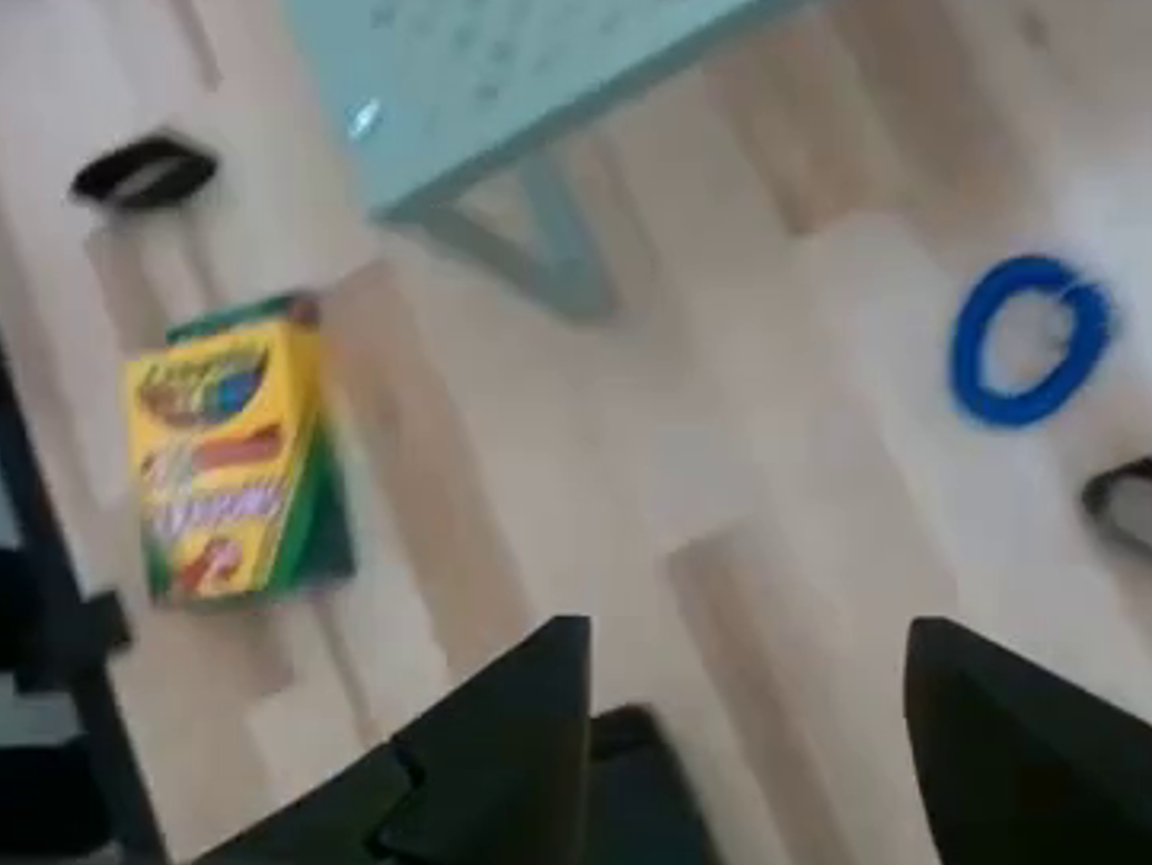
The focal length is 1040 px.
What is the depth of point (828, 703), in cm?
34.9
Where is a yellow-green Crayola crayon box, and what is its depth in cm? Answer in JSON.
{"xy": [228, 413], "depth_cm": 38.2}
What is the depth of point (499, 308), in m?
0.389
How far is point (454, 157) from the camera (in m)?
0.243
